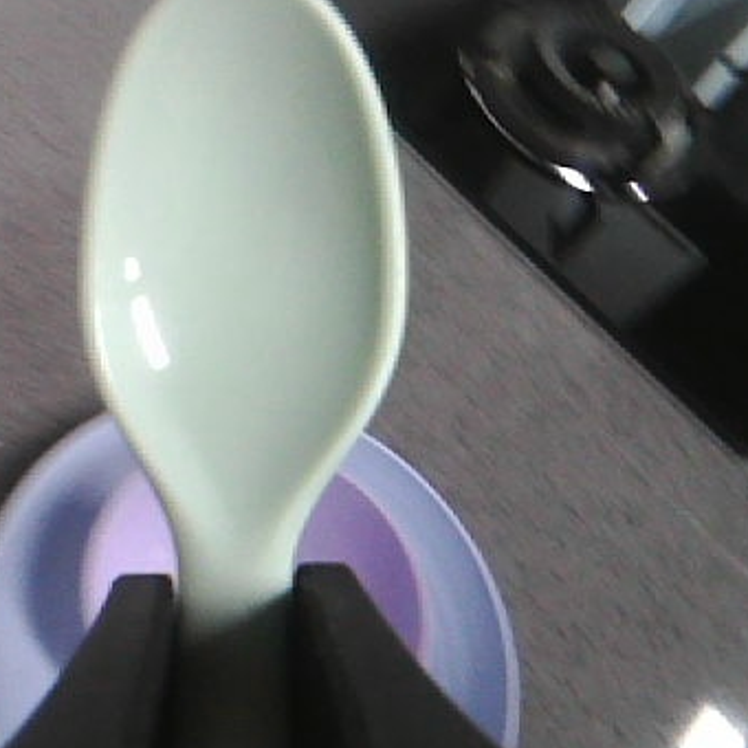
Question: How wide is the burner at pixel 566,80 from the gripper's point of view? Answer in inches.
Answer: 6.0

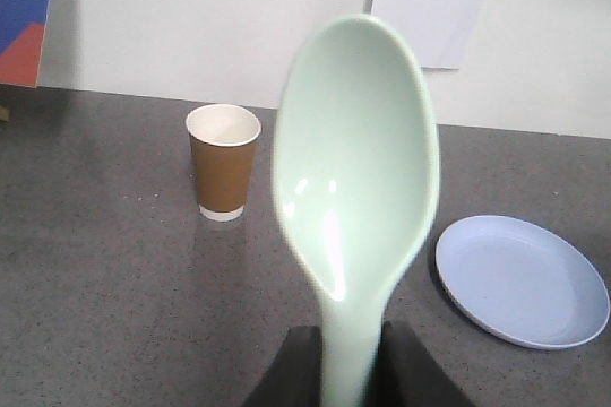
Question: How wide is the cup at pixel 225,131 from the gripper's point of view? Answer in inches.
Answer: 2.7

